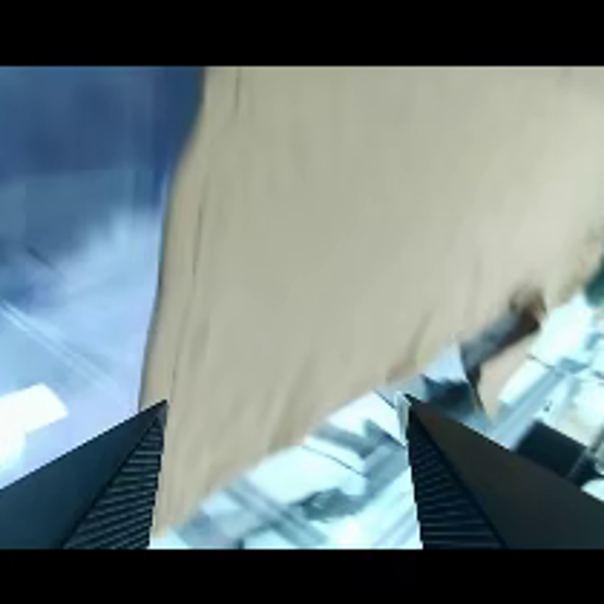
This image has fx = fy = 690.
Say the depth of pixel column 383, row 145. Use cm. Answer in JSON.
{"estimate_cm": 34.3}
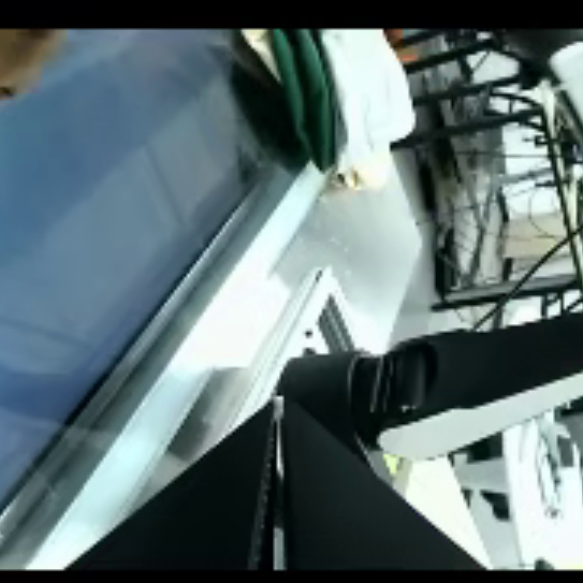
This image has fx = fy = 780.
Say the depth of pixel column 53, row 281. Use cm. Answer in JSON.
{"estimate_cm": 52.5}
